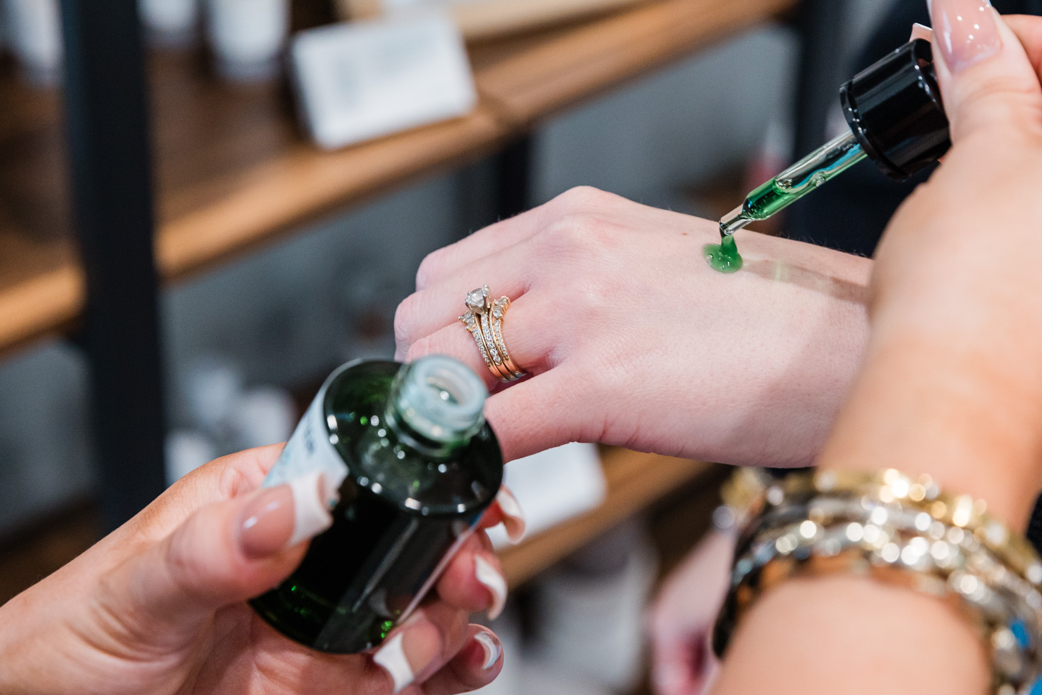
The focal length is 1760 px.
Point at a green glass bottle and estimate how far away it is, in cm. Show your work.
Pixel: (384, 496)
Endpoints: (320, 649), (440, 355)
Apparent span = √((440 − 320)² + (649 − 355)²) = 318 px
Actual span ≈ 6.4 cm
Depth = focal length × actual span / apparent span = 1760 × 6.4 / 318 = 35.4 cm
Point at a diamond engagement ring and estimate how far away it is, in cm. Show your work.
Pixel: (490, 332)
Endpoints: (474, 290), (506, 381)
Apparent span = √((506 − 474)² + (381 − 290)²) = 96 px
Actual span ≈ 2.5 cm
Depth = focal length × actual span / apparent span = 1760 × 2.5 / 96 = 45.8 cm
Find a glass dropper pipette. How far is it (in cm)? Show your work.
Pixel: (866, 131)
Endpoints: (723, 236), (935, 78)
Apparent span = √((935 − 723)² + (236 − 78)²) = 264 px
Actual span ≈ 6.2 cm
Depth = focal length × actual span / apparent span = 1760 × 6.2 / 264 = 41.3 cm
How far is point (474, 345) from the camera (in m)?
0.453
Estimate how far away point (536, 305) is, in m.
0.455
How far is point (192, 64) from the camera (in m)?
0.674
